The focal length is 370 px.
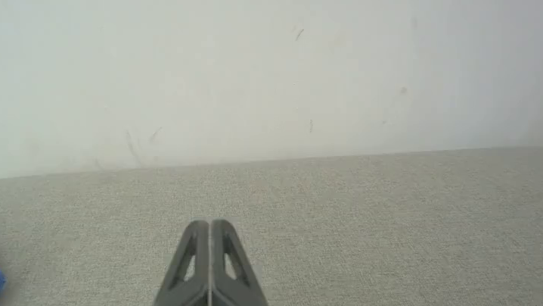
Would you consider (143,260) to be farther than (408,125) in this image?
No

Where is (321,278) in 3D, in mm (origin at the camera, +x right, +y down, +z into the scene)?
(36, 90, 271)

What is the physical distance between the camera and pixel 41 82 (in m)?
0.463

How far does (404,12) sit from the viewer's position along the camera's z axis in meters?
0.497

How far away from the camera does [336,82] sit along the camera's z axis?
532mm

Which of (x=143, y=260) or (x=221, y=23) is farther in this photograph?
(x=221, y=23)

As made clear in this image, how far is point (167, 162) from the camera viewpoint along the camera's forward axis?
21.79 inches

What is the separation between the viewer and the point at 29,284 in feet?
0.853

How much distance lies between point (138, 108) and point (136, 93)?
22 millimetres

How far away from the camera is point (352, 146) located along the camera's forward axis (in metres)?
0.589

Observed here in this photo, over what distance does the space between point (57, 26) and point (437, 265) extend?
1.546ft

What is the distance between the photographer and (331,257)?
29.1 centimetres

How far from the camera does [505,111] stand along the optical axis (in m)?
0.599

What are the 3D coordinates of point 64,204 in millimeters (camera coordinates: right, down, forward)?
(-211, 52, 359)

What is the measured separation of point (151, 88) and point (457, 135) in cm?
45.9

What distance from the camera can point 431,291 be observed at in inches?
10.51

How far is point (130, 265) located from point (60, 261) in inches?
2.43

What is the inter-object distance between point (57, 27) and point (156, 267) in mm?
335

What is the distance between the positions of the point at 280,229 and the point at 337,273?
63mm

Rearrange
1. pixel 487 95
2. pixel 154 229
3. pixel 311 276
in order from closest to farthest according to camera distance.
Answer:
pixel 311 276
pixel 154 229
pixel 487 95

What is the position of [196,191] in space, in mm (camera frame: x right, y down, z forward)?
(-78, 40, 379)

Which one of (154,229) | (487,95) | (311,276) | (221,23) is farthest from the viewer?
(487,95)

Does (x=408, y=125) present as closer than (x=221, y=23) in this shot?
No
